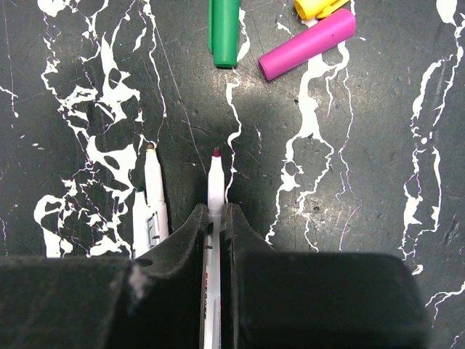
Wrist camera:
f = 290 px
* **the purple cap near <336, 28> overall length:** 1.7 in
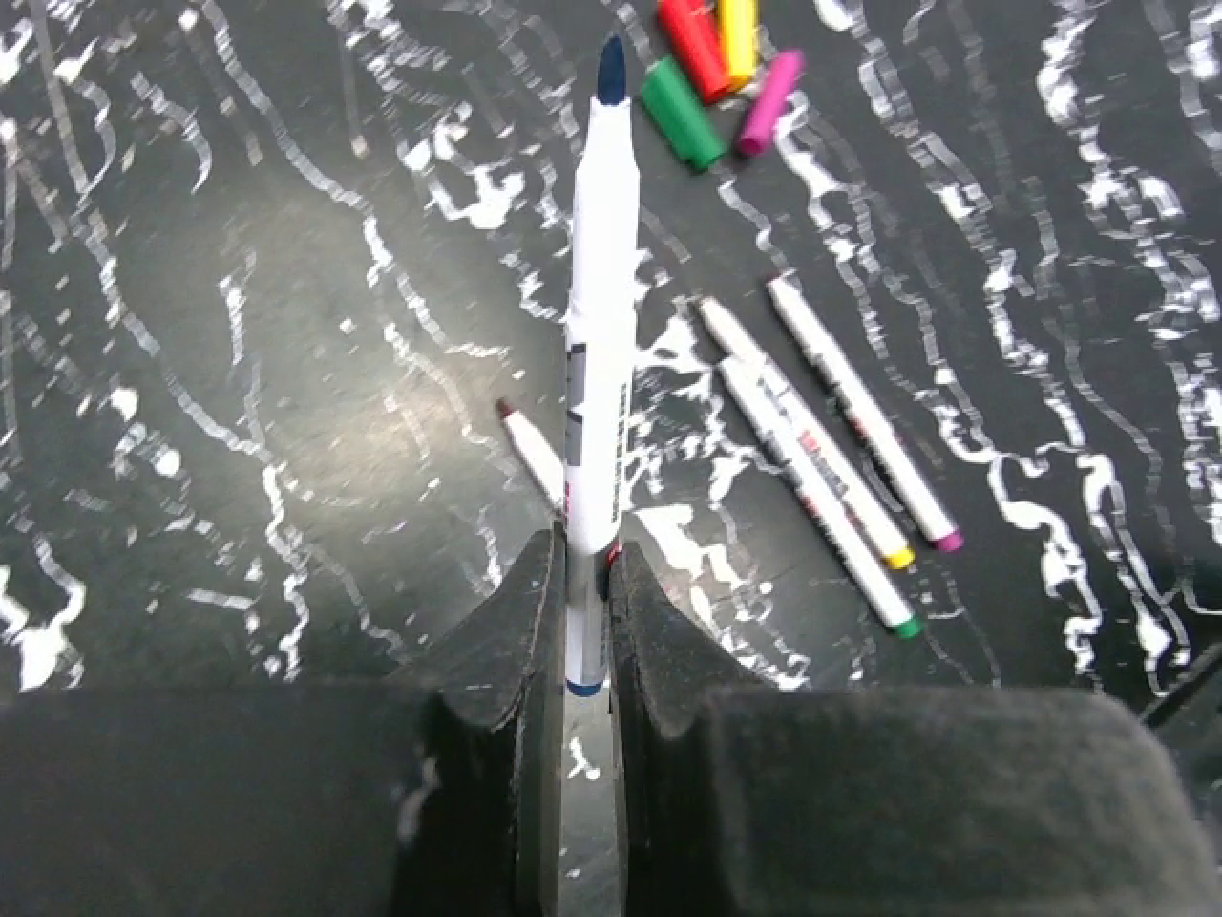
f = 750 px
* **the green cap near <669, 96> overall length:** 1.6 in
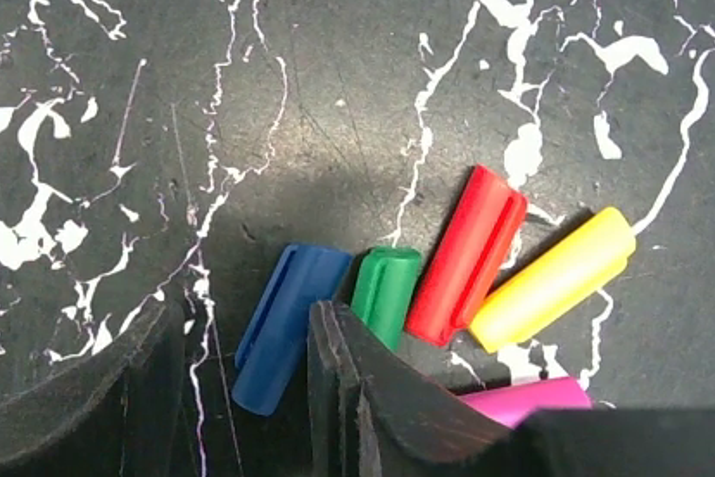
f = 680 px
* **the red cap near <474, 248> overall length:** 1.5 in
